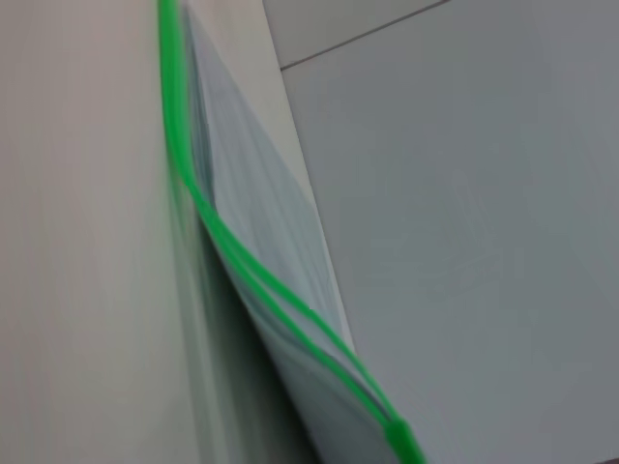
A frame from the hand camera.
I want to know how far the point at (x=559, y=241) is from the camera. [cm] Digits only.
43
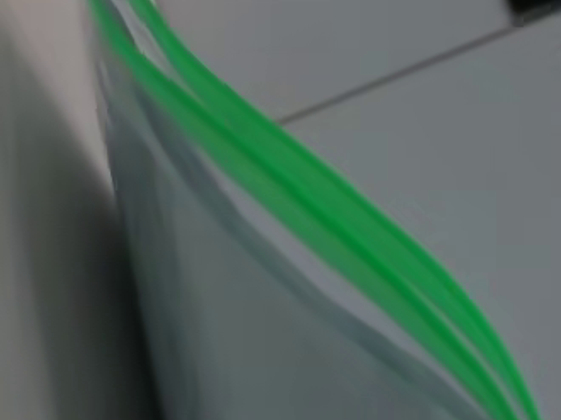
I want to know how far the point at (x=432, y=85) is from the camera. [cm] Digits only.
52
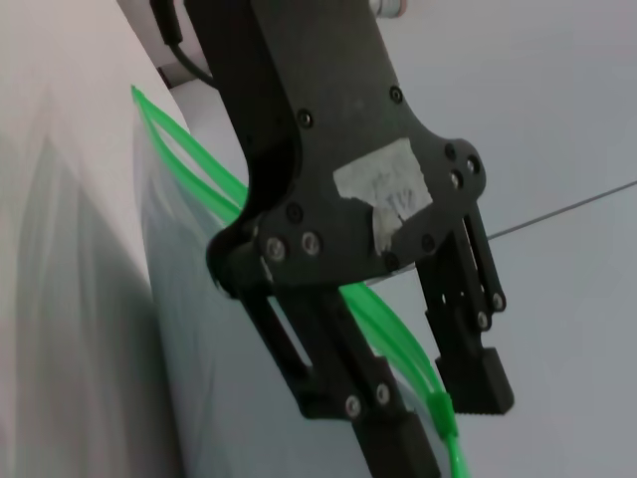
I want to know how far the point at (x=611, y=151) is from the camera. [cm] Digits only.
59
